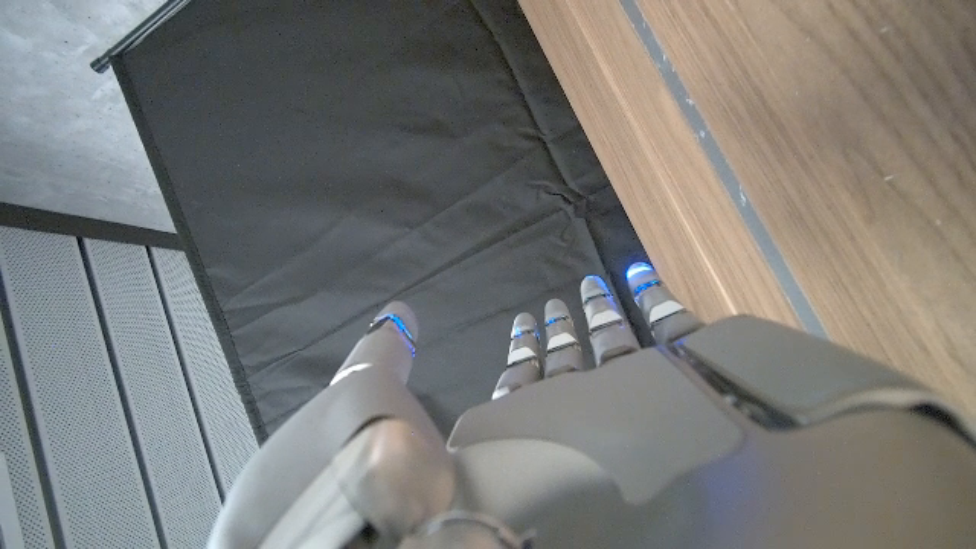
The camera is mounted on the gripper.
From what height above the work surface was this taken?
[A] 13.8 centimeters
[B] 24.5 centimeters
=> A
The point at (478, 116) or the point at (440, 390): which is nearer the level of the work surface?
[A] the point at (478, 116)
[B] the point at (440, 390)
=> A
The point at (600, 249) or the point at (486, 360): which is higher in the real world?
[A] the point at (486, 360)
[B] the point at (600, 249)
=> A
